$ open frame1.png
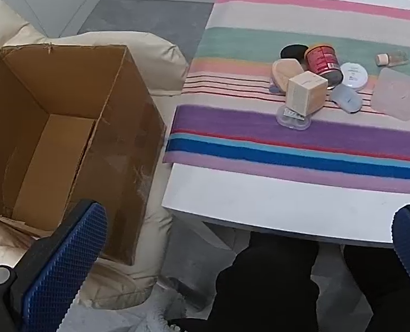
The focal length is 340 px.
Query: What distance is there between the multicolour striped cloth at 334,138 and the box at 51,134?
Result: Roughly 56.3 centimetres
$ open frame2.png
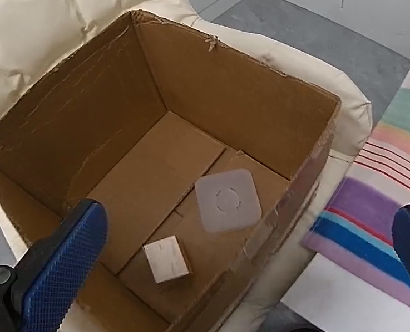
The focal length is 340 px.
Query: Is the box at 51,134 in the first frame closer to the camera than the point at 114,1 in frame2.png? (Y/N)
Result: N
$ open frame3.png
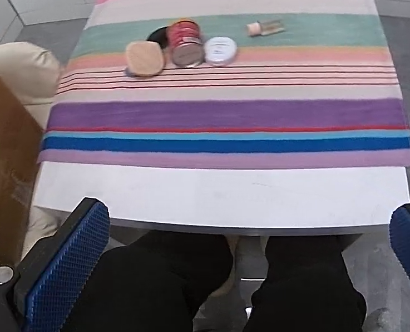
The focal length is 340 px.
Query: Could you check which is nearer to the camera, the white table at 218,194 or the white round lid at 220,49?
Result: The white table
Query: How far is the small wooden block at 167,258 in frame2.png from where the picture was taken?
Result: Roughly 41.0 centimetres
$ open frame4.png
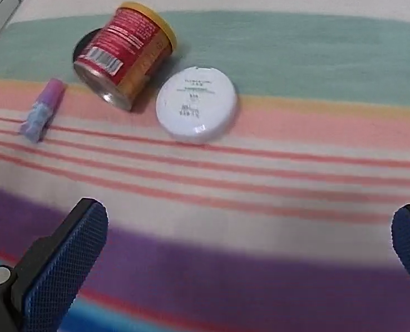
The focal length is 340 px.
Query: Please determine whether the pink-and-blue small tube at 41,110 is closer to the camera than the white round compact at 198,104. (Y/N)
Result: N
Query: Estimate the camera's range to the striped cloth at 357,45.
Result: Roughly 23.3 centimetres
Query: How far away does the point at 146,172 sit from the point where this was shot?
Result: Roughly 23.6 centimetres
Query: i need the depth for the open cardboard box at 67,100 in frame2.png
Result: Roughly 41.7 centimetres
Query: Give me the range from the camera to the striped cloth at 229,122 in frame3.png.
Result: Roughly 49.2 centimetres
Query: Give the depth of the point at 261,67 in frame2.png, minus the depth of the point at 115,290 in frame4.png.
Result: 11.2 centimetres
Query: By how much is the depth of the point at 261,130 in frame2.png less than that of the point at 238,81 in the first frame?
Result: 17.9 centimetres
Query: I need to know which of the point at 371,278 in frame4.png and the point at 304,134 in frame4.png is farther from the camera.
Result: The point at 304,134 in frame4.png
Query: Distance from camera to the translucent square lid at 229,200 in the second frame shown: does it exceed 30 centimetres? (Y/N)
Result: Y
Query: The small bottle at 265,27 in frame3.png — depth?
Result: Roughly 55.5 centimetres
